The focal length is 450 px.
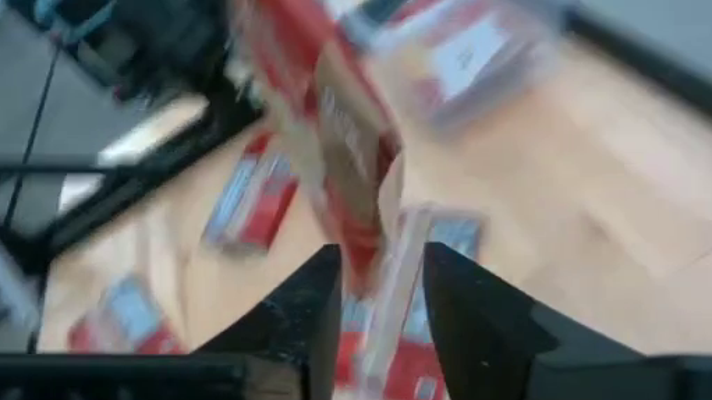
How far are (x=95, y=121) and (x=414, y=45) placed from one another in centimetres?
298.4

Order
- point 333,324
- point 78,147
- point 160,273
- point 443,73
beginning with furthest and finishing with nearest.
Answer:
point 78,147, point 160,273, point 443,73, point 333,324

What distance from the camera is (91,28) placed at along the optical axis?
2.232m

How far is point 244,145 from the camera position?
0.590 meters

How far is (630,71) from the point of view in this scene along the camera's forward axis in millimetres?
402

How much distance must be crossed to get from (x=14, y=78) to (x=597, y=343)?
207.86 inches

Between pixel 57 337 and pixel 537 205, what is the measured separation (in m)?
0.568

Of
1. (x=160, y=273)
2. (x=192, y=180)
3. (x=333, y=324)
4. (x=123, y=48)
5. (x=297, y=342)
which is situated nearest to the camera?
(x=297, y=342)

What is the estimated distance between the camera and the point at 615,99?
1.296 ft

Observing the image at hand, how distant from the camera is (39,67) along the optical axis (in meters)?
3.891

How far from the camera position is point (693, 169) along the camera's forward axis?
33.8 centimetres

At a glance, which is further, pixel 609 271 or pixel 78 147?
pixel 78 147

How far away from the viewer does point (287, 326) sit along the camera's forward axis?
6.6 cm

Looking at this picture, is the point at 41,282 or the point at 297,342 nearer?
the point at 297,342

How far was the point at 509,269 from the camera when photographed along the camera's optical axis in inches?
14.04

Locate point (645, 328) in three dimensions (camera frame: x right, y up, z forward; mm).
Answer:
(186, -82, 299)

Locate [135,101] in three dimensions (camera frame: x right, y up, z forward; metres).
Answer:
(-1.343, 0.602, 2.660)

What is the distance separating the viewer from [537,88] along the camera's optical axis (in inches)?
17.21

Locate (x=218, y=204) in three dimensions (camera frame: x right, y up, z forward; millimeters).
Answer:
(-166, -5, 534)

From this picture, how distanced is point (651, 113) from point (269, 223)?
362 millimetres

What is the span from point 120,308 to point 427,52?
1.397ft

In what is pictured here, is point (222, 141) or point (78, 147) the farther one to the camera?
point (78, 147)

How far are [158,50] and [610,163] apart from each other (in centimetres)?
47.0
